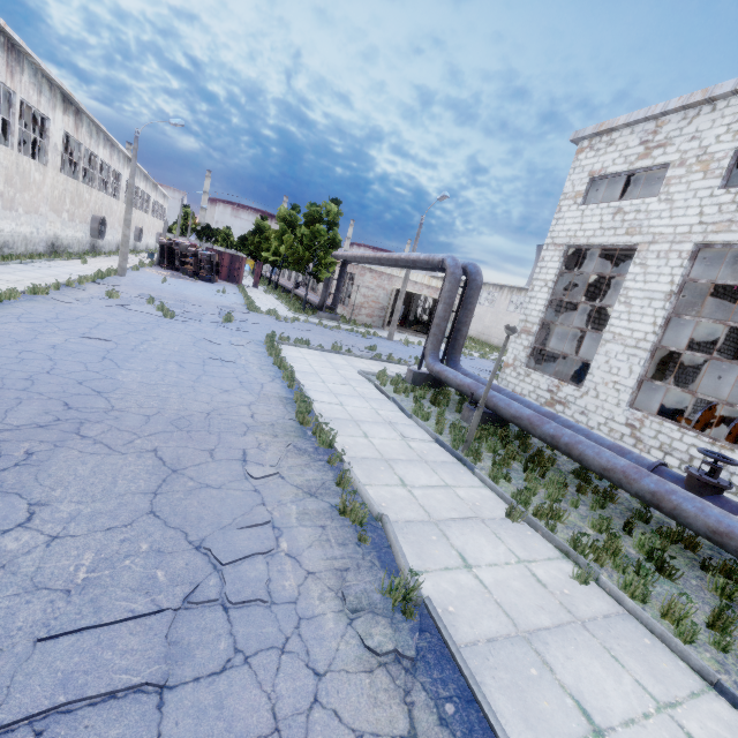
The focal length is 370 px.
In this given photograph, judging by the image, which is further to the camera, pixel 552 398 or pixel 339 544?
pixel 552 398

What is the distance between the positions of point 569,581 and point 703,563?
3395mm

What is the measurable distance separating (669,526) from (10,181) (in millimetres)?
29784

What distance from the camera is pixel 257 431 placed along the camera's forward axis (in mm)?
7527

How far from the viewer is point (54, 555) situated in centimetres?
373

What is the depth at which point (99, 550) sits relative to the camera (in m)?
3.91

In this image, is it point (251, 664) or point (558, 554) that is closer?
point (251, 664)

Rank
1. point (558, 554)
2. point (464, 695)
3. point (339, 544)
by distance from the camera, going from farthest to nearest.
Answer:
point (558, 554), point (339, 544), point (464, 695)

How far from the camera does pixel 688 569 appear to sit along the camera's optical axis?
6621 millimetres

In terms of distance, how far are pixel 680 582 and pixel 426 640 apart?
16.9ft

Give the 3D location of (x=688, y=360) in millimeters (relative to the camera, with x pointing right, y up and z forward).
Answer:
(18590, 502, 21438)

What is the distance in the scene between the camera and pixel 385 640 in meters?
3.69

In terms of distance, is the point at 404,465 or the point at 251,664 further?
the point at 404,465

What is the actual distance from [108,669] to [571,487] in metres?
9.21

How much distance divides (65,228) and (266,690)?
33208mm

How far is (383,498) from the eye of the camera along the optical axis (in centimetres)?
630

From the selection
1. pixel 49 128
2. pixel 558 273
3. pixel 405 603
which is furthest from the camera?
pixel 49 128

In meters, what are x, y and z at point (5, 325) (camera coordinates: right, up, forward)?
(-9.62, 1.14, 9.76)

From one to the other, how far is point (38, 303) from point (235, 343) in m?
6.49

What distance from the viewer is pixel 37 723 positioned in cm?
249

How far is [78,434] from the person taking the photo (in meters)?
5.86

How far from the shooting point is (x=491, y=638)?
4102 mm

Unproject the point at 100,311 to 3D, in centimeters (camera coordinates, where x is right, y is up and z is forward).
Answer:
(-1001, 213, 1377)
